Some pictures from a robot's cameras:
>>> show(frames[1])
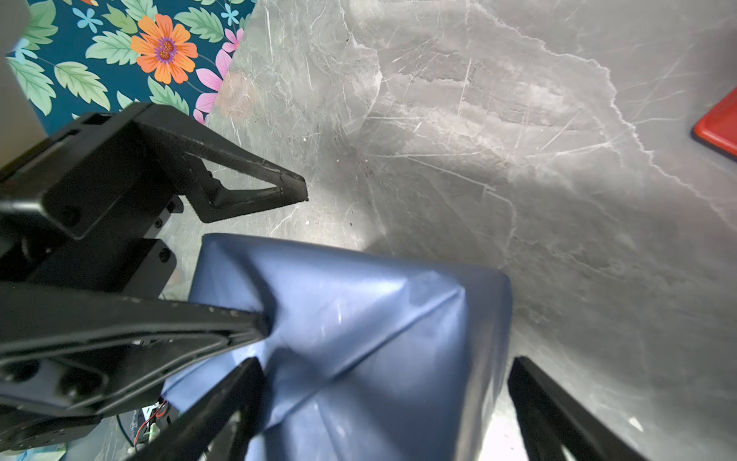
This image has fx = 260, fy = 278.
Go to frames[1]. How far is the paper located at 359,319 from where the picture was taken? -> 7.7 cm
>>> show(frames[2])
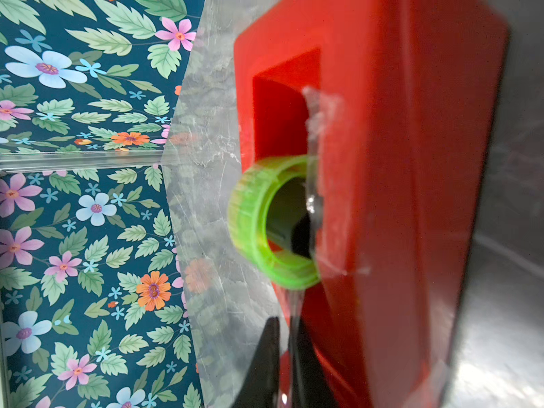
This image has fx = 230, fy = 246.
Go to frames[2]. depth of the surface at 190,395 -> 71.8 cm
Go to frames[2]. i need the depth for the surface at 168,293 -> 73.3 cm
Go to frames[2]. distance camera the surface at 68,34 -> 31.8 cm
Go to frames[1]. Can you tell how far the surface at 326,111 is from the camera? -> 31.5 cm
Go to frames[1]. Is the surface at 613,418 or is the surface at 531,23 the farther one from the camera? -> the surface at 531,23
